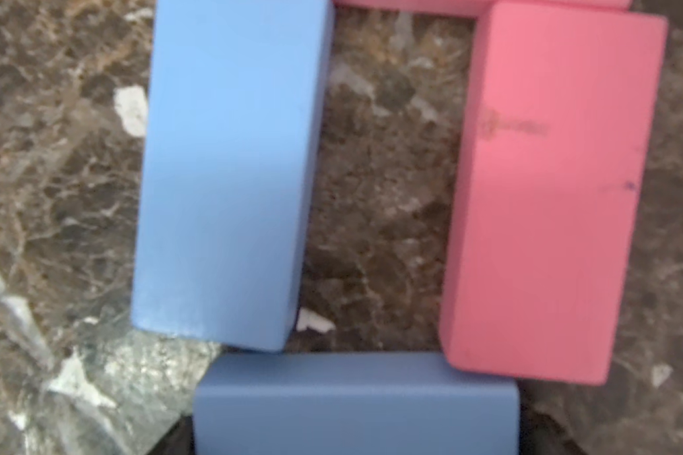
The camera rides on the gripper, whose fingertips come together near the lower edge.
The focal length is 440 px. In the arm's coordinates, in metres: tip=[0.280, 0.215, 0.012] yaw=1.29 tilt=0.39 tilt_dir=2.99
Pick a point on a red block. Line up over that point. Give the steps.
Red block: pixel (565, 66)
Spot straight below the gripper: (362, 442)
Gap right in the image ≈ 0.033 m
Gap up in the image ≈ 0.072 m
Image right, in the arm's axes = (cos(yaw), sin(yaw)) = (cos(1.29), sin(1.29)) = (0.277, 0.961)
Image up, in the arm's axes = (-sin(yaw), cos(yaw)) = (-0.961, 0.277)
Move = gap right * image right + gap up * image up = 0.033 * (0.277, 0.961) + 0.072 * (-0.961, 0.277) = (-0.060, 0.052) m
New position = tip + move = (0.280, 0.215) + (-0.060, 0.052) = (0.220, 0.267) m
Length of the move = sqrt((-0.060)^2 + 0.052^2) = 0.079 m
Lined up before moving (within 0.02 m)? 0.079 >= 0.02, so no
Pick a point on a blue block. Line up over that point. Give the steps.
Blue block: pixel (243, 30)
Spot straight below the gripper: (362, 442)
Gap right in the image ≈ -0.020 m
Gap up in the image ≈ 0.076 m
Image right, in the arm's axes = (cos(yaw), sin(yaw)) = (cos(1.29), sin(1.29)) = (0.277, 0.961)
Image up, in the arm's axes = (-sin(yaw), cos(yaw)) = (-0.961, 0.277)
Move = gap right * image right + gap up * image up = -0.020 * (0.277, 0.961) + 0.076 * (-0.961, 0.277) = (-0.079, 0.002) m
New position = tip + move = (0.280, 0.215) + (-0.079, 0.002) = (0.201, 0.217) m
Length of the move = sqrt((-0.079)^2 + 0.002^2) = 0.079 m
Lined up before moving (within 0.02 m)? 0.079 >= 0.02, so no
